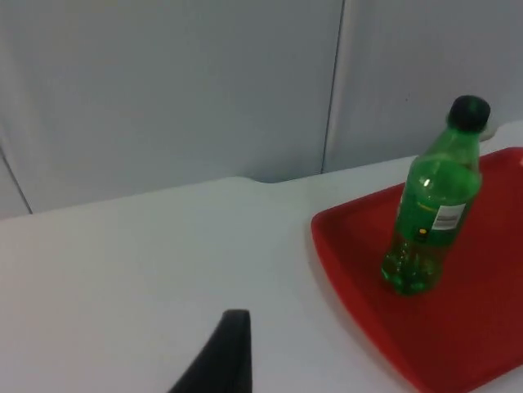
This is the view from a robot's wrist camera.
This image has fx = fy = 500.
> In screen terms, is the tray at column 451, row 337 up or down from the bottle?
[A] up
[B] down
[B]
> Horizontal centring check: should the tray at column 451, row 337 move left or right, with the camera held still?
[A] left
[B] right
[A]
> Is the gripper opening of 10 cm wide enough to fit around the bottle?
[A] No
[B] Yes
[B]
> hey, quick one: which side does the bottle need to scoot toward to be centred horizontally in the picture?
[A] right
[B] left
[B]
